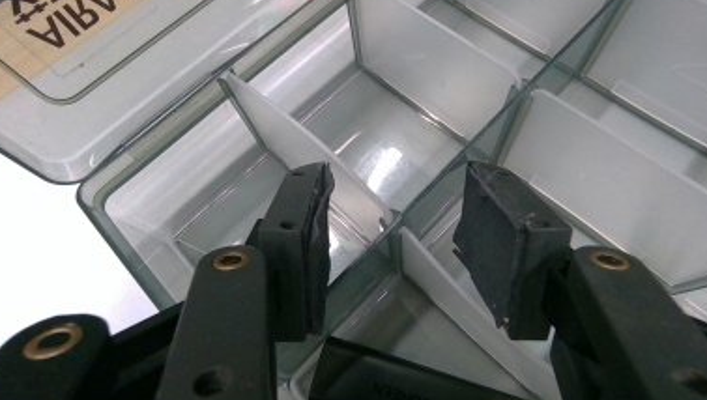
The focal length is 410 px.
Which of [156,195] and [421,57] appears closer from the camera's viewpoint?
[421,57]

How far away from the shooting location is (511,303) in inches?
2.61

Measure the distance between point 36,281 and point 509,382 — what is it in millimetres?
156

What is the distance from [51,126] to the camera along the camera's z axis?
169 mm

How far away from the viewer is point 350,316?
122 millimetres

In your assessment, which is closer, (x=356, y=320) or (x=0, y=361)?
(x=0, y=361)

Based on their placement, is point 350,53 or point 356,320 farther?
point 350,53

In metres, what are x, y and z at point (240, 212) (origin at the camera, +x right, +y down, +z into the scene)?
(-0.039, 0.004, 0.141)

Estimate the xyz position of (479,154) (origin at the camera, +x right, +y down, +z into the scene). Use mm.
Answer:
(34, -12, 108)

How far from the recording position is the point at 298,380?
11.5 centimetres

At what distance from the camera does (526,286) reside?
0.064m

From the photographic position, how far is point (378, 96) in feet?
0.502

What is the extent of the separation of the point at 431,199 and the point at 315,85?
8.3 centimetres

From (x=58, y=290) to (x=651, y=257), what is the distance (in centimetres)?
18.6

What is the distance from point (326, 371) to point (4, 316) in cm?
11.3

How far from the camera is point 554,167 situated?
0.113 m

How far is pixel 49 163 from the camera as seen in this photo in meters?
0.161
